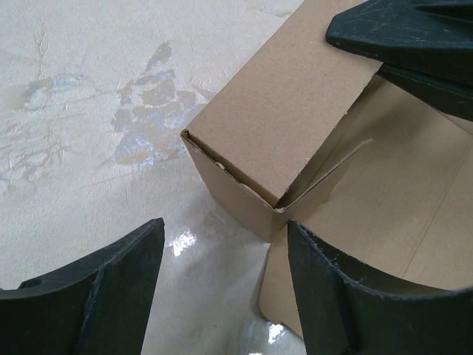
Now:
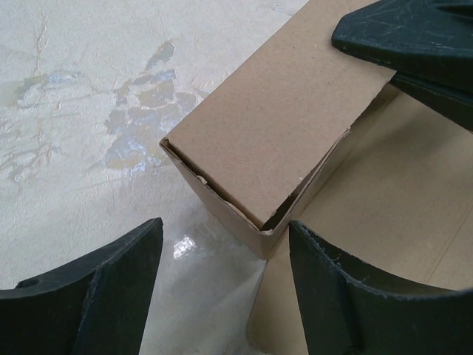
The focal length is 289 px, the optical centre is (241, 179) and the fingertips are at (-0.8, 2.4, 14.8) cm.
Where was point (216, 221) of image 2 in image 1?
[222, 209]
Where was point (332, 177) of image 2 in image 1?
[326, 162]
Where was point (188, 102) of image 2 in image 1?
[188, 99]
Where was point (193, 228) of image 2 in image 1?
[203, 216]
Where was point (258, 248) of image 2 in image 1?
[267, 229]
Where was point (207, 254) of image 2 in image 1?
[218, 238]
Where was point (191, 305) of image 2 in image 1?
[207, 285]
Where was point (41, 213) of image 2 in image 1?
[58, 209]
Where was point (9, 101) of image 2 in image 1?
[16, 105]
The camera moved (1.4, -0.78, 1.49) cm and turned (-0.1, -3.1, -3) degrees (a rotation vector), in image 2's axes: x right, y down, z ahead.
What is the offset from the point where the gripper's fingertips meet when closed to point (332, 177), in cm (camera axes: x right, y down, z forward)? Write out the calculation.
Same point in image 1: (326, 162)
Lens distortion: small
Corrected for the turn = (326, 162) rotated by (0.1, 3.1, 3) degrees = (344, 166)
Shift in x = 344 - 332 = 12 px
Pixels from centre = 344 - 241 = 103 px
Depth = (focal length * move right - pixels from centre * move ahead) / shift = (289 * 1.4 - 103 * 1.49) / 12 = (404.6 - 153.47) / 12 = 251.13 / 12 = 20.9 cm
Right of the camera = (x - centre x) * depth / focal length = (332 - 241) * 20.9 / 289 = 6.6 cm
Down from the camera = (y - centre y) * depth / focal length = (177 - 179) * 20.9 / 289 = -0.1 cm
Offset = (right, down, depth) - fingertips = (6.6, -0.1, 20.9) - (-0.8, 2.4, 14.8) = (7.4, -2.5, 6.1) cm
Between the fingers? no
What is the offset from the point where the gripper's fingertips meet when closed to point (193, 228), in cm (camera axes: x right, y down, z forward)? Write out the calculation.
Same point in image 1: (203, 216)
Lens distortion: small
Corrected for the turn = (203, 216) rotated by (0.1, 3.1, 3) degrees = (217, 214)
Shift in x = 217 - 193 = 24 px
Pixels from centre = 217 - 241 = -24 px
Depth = (focal length * move right - pixels from centre * move ahead) / shift = (289 * 1.4 - (-24) * 1.49) / 24 = (404.6 - (-35.76)) / 24 = 440.36 / 24 = 18.3 cm
Right of the camera = (x - centre x) * depth / focal length = (193 - 241) * 18.3 / 289 = -3.0 cm
Down from the camera = (y - centre y) * depth / focal length = (228 - 179) * 18.3 / 289 = 3.1 cm
Offset = (right, down, depth) - fingertips = (-3.0, 3.1, 18.3) - (-0.8, 2.4, 14.8) = (-2.2, 0.7, 3.5) cm
Between the fingers? no
